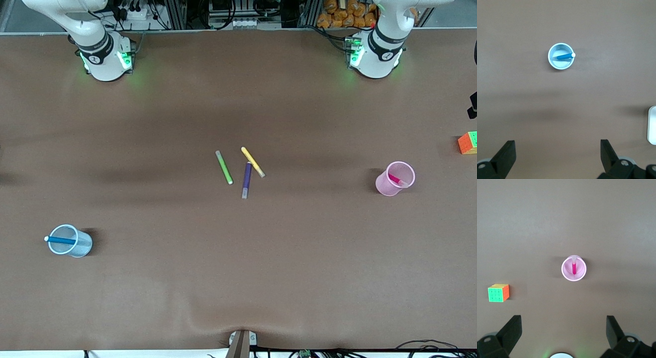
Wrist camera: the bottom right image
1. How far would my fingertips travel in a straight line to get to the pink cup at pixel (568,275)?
Distance is 0.407 m.
